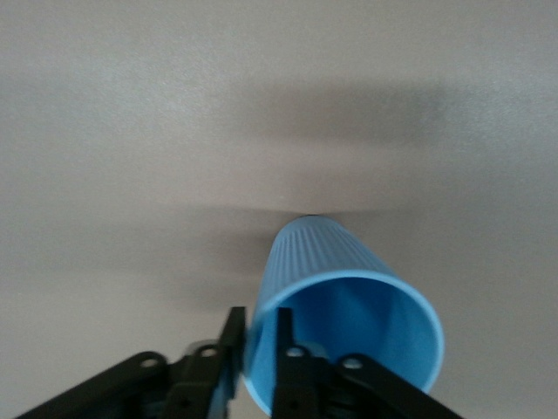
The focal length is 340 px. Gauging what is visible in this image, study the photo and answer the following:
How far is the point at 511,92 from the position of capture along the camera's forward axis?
0.20 metres

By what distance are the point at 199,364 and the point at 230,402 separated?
0.19m

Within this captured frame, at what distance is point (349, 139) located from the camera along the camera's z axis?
0.21 meters

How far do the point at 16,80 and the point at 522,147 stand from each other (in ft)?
1.02

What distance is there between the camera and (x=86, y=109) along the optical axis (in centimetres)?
20.2

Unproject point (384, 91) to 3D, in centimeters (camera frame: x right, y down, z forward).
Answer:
(6.1, -7.3, 20.1)

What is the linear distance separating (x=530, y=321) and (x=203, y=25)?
0.30 metres

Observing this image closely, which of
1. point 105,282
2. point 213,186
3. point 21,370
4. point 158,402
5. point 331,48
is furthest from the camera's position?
point 21,370

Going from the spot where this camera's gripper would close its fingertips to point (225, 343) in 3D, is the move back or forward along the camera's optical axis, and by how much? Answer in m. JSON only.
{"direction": "back", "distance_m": 0.036}

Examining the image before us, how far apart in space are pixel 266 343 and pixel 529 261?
0.651 feet

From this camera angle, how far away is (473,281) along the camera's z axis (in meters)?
0.24

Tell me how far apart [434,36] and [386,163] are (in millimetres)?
76

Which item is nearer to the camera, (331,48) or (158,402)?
(158,402)

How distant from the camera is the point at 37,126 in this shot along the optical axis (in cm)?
20.5

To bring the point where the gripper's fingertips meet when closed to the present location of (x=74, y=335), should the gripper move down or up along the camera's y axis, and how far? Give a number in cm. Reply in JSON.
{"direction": "down", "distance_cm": 3.0}

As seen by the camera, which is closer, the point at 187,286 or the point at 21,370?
the point at 187,286

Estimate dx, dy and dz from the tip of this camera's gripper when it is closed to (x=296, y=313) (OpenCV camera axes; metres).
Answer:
(0.020, 0.001, 0.050)

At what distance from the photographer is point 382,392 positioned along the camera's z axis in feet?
0.32

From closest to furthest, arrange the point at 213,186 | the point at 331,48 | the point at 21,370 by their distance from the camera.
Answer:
the point at 331,48 → the point at 213,186 → the point at 21,370

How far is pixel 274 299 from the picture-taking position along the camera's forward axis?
119 mm

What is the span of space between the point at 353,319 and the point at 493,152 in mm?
137

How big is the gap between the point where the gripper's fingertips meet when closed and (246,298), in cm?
8.1

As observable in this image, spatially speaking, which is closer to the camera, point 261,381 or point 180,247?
point 261,381

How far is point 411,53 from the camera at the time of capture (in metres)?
0.19

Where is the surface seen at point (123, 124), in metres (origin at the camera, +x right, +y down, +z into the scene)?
(-0.097, -0.054, 0.205)

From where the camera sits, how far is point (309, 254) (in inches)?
5.51

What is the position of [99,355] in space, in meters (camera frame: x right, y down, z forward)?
(-0.140, 0.109, 0.258)
